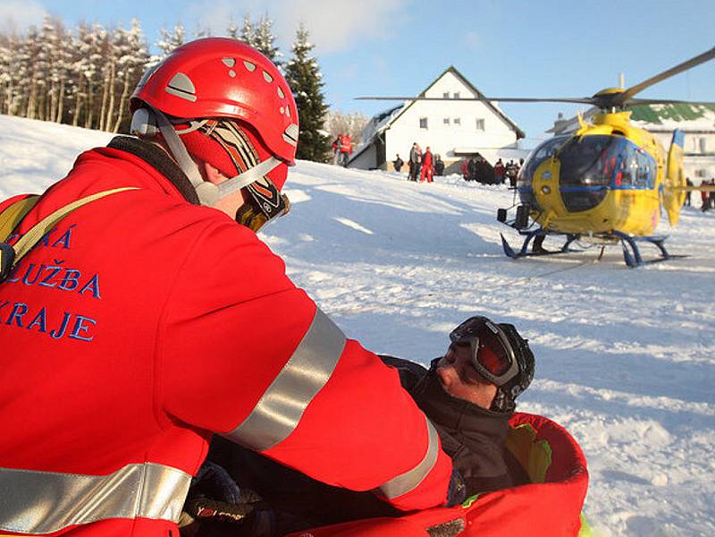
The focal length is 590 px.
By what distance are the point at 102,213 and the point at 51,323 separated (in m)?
0.21

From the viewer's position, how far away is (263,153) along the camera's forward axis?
1.64 m

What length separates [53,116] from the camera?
43875 millimetres

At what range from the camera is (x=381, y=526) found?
1.27m

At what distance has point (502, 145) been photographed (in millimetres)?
41094

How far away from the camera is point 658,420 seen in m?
3.28

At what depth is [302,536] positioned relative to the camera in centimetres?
134

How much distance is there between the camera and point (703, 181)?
33562 millimetres

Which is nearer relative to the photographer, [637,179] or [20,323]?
[20,323]

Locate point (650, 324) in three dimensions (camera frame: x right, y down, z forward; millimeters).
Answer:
(2699, 515, 5426)

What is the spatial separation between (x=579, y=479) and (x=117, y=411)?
4.79ft

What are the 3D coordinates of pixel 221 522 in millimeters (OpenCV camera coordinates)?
(-331, 616, 1430)

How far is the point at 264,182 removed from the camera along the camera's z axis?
162 centimetres

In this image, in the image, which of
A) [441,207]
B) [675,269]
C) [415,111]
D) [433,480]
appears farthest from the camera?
[415,111]

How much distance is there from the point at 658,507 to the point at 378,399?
6.43 feet

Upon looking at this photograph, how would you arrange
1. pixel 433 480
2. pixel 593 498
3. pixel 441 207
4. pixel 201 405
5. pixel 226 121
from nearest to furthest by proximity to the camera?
1. pixel 201 405
2. pixel 433 480
3. pixel 226 121
4. pixel 593 498
5. pixel 441 207

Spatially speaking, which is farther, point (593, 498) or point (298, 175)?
point (298, 175)

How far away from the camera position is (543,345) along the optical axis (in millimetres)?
4781

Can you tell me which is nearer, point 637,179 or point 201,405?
point 201,405

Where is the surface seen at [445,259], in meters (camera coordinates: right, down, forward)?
(1.56, -0.17, 10.46)

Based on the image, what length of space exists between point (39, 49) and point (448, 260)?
4811cm

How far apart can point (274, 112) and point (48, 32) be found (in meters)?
54.9

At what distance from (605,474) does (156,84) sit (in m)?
2.48
